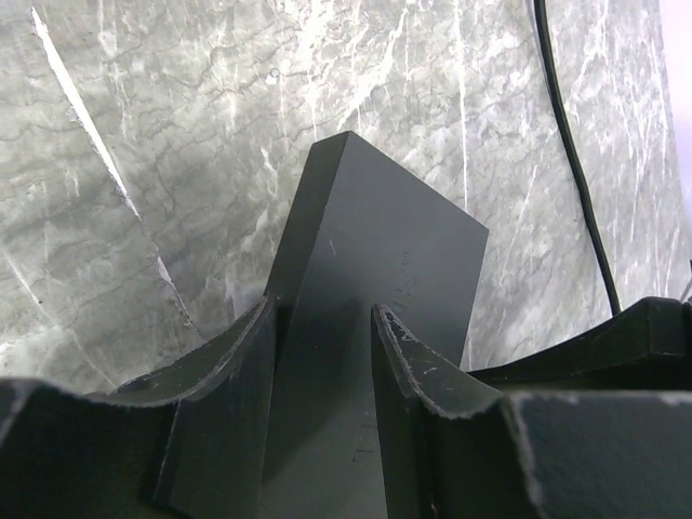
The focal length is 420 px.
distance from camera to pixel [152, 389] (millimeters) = 73
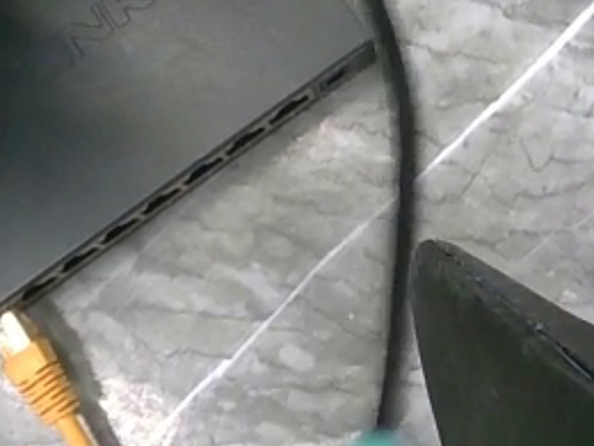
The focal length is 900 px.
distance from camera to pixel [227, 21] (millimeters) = 237
